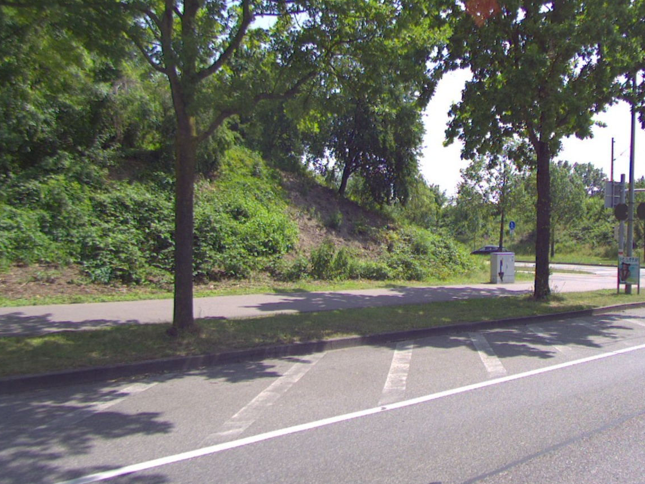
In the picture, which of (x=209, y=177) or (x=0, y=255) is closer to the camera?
(x=0, y=255)

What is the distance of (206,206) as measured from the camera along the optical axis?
18.3 m

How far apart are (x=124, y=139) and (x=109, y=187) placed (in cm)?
444

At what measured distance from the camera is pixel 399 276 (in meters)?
20.0

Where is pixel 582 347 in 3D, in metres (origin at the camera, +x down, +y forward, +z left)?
(1.59, 8.43, -4.07)

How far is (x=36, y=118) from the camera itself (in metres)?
18.3

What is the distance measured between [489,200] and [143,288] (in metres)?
34.1

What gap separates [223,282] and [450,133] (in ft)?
24.9

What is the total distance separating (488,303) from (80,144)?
44.5 ft

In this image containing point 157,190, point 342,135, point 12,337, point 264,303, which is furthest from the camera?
point 342,135

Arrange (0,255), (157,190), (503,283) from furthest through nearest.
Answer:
(503,283), (157,190), (0,255)

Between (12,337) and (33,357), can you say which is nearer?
(33,357)

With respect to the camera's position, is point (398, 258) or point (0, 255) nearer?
point (0, 255)

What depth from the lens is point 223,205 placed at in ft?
63.7

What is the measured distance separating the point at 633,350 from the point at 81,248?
1299 centimetres

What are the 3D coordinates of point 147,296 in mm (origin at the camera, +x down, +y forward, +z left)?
(1206, 13265, 3988)

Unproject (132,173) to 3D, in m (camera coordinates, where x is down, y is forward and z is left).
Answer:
(-2.14, 18.92, 6.14)

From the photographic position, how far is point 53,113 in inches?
763

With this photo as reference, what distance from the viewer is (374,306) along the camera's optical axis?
12.7 metres

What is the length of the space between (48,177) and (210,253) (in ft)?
17.4

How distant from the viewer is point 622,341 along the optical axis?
29.3ft

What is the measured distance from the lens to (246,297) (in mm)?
13579

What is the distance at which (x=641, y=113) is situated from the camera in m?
13.5
